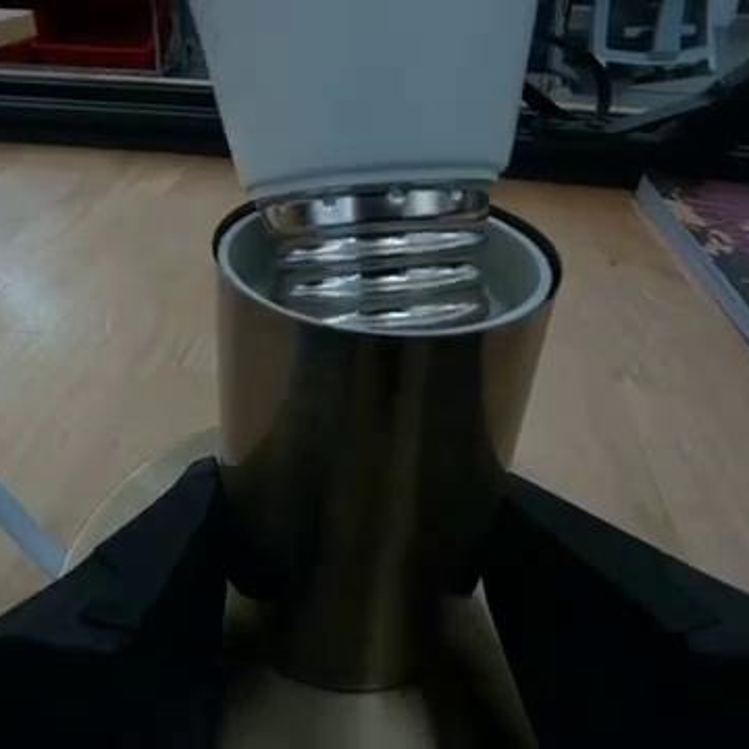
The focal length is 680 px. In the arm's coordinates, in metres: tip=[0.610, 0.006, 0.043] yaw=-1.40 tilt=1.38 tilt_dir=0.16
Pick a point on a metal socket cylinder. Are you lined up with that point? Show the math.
Metal socket cylinder: pixel (369, 417)
Spot straight below the gripper: (342, 624)
Gap right in the picture ≈ -0.003 m
Gap up in the picture ≈ -0.026 m (measured parallel to the ground, though from here the point appears above the landing spot)
Picture right, in the arm's axes = (cos(yaw), sin(yaw)) = (cos(-1.40), sin(-1.40)) = (0.170, -0.985)
Picture up, in the arm's axes = (-sin(yaw), cos(yaw)) = (0.985, 0.170)
Move = gap right × picture right + gap up × picture up = -0.003 × (0.170, -0.985) + (-0.026) × (0.985, 0.170) = (-0.026, -0.001) m
Target = tip + move = (0.610, 0.006) + (-0.026, -0.001) = (0.584, 0.005) m
Length of the move = √((-0.026)² + (-0.001)²) = 0.026 m
Lined up (within 0.02 m)? 0.026 ≥ 0.02, so no
